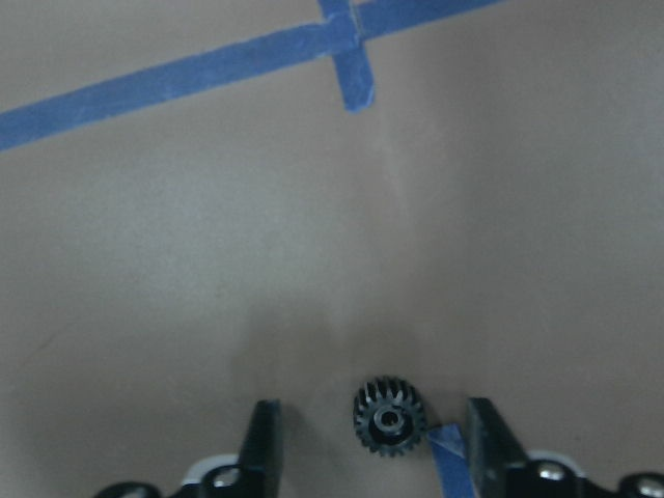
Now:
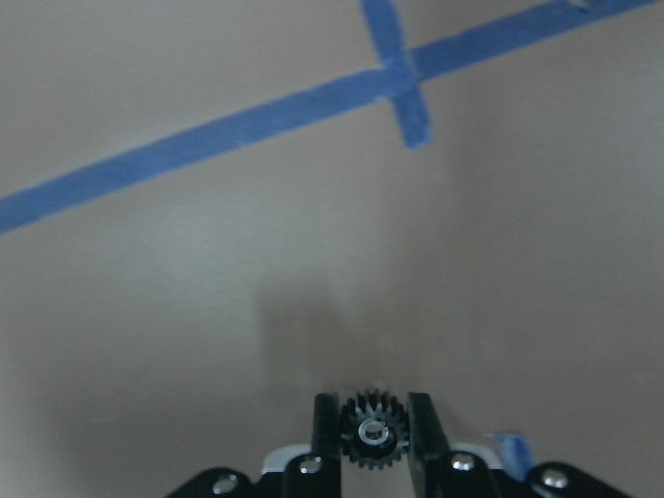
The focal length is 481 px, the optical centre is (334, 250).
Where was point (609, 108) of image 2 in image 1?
[564, 79]
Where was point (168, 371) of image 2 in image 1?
[85, 341]
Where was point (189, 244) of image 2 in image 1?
[111, 203]
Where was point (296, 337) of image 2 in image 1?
[224, 310]
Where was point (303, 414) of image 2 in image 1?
[230, 393]
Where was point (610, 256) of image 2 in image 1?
[561, 238]
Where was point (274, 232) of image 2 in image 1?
[203, 195]
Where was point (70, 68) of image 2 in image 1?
out of view
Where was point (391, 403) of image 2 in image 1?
on the gripper
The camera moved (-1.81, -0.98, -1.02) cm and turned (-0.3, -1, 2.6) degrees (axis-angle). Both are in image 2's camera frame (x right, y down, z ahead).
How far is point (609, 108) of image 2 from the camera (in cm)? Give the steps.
In image 1: (564, 79)
Lens distortion: small
Corrected for the turn = (564, 79) rotated by (0.3, 1, -2.6) degrees = (567, 64)
Shift in y = 64 - 108 = -44 px
Pixels from centre = 64 - 250 = -186 px
Depth = (focal length * move down - pixels from centre * move ahead) / shift = (481 * (-0.98) - (-186) * (-1.02)) / (-44) = (-471.38 - 189.72) / (-44) = -661.1 / (-44) = 15.0 cm
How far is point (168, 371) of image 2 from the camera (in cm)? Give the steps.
In image 1: (85, 341)
Lens distortion: small
Corrected for the turn = (85, 341) rotated by (0.3, 1, -2.6) degrees = (100, 349)
Shift in x = 100 - 168 = -68 px
Pixels from centre = 100 - 334 = -234 px
Depth = (focal length * move right - pixels from centre * move ahead) / shift = (481 * (-1.81) - (-234) * (-1.02)) / (-68) = (-870.61 - 238.68) / (-68) = -1109.29 / (-68) = 16.3 cm
